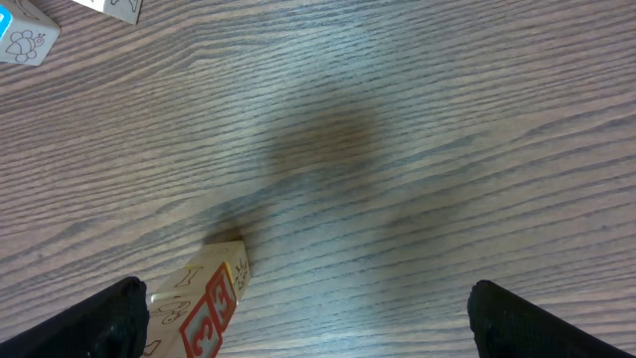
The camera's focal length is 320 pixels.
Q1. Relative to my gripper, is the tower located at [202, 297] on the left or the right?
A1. Left

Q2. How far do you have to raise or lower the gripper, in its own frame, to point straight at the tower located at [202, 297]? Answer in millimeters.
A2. Down: 46 millimeters

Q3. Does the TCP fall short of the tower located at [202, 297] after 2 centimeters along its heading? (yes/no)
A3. Yes

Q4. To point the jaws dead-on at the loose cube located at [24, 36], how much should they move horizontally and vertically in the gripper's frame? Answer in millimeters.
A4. Left: 163 millimeters, up: 69 millimeters

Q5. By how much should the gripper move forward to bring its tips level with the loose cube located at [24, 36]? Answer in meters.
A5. Around 0.122 meters

